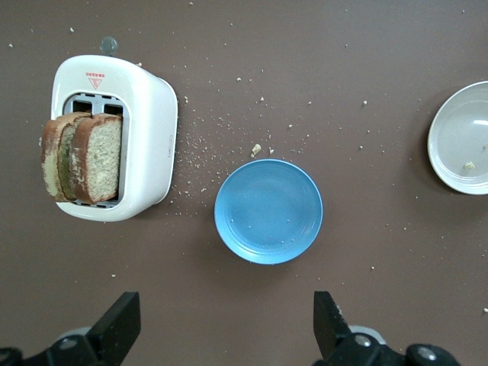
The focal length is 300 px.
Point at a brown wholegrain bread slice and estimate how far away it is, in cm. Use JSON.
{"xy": [58, 133], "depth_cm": 32.5}
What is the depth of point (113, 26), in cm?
51.7
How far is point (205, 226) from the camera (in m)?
0.571
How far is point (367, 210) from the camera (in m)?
0.560
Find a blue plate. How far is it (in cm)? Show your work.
Location: (268, 203)
Opposite edges: (214, 211), (322, 211)
Size in the image = 322 - 214 = 108 px
Real size ≈ 19.7 cm
Distance = focal length × real size / size in the image = 300 × 19.7 / 108 = 54.7 cm
